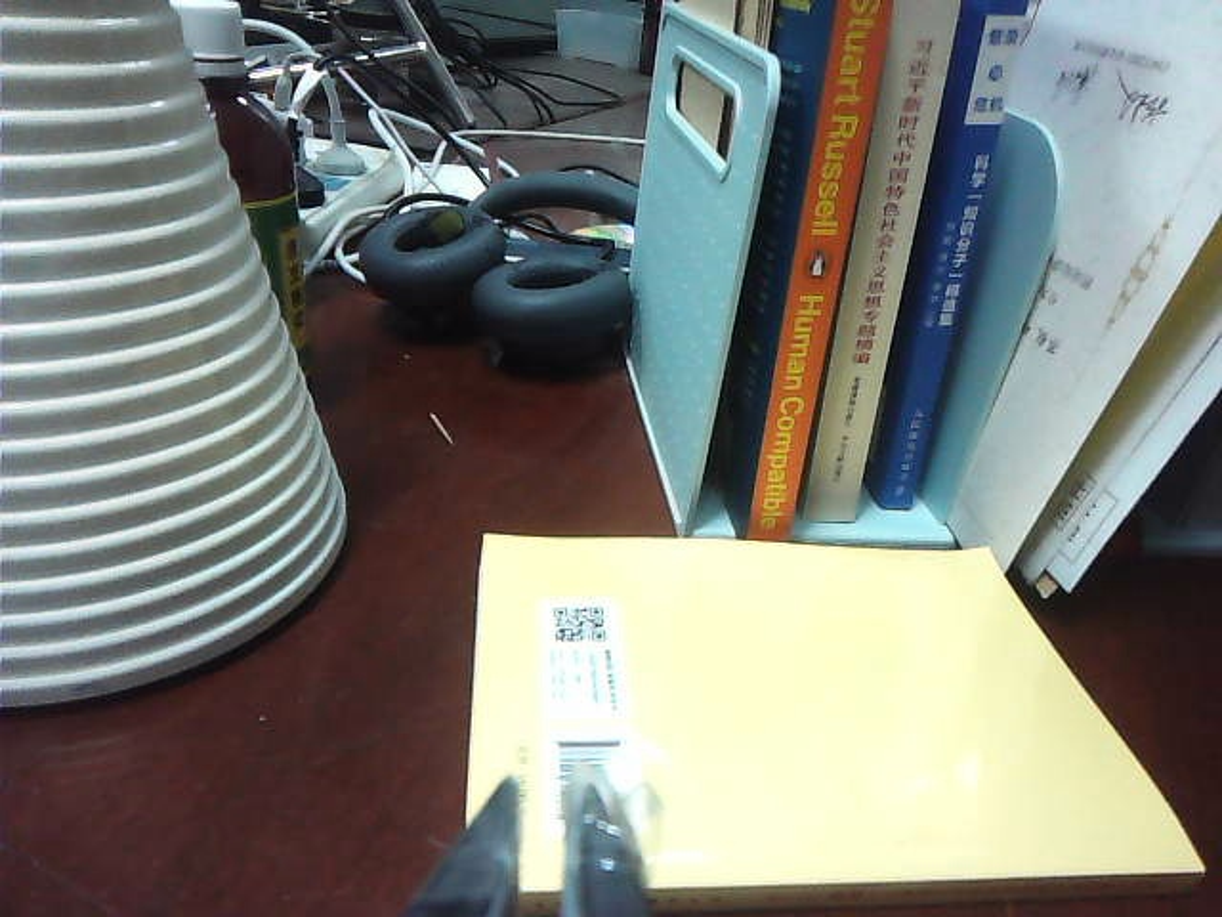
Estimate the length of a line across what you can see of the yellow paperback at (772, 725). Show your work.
Actual size ≈ 19.1 cm
Edges: (470, 725), (1112, 725)
Apparent size = 1112 - 470 = 642 px
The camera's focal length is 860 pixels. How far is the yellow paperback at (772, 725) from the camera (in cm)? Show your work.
Distance from the camera = focal length × actual size / apparent size = 860 × 19.1 / 642 = 25.6 cm
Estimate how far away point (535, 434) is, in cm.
39.9
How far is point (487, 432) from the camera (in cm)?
39.7
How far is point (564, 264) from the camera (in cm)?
47.2
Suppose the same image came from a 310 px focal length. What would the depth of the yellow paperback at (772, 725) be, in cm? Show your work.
Distance from the camera = focal length × actual size / apparent size = 310 × 19.1 / 642 = 9.2 cm
